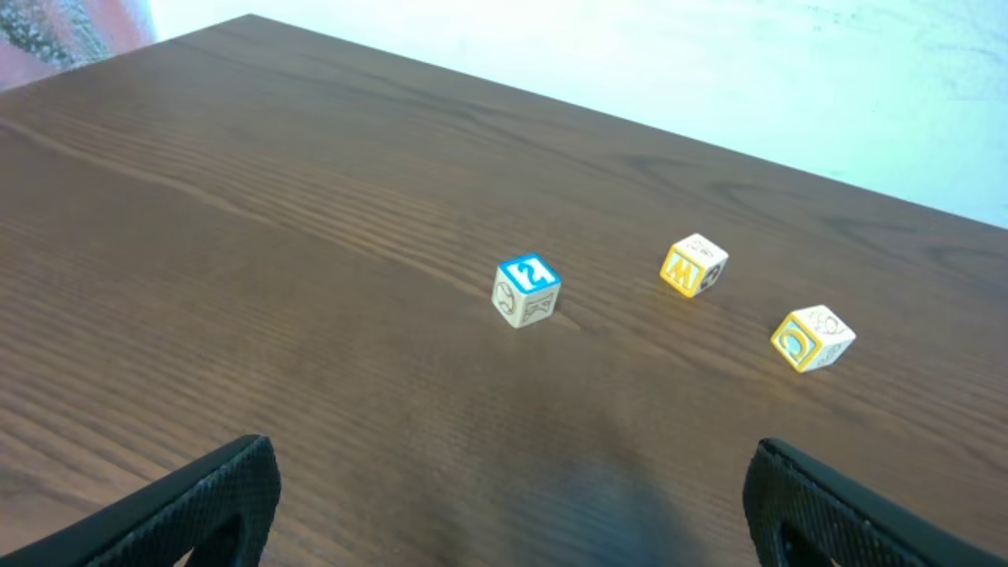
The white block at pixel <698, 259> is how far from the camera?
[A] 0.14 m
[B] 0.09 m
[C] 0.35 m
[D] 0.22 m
C
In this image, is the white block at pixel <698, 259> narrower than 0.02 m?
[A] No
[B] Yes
A
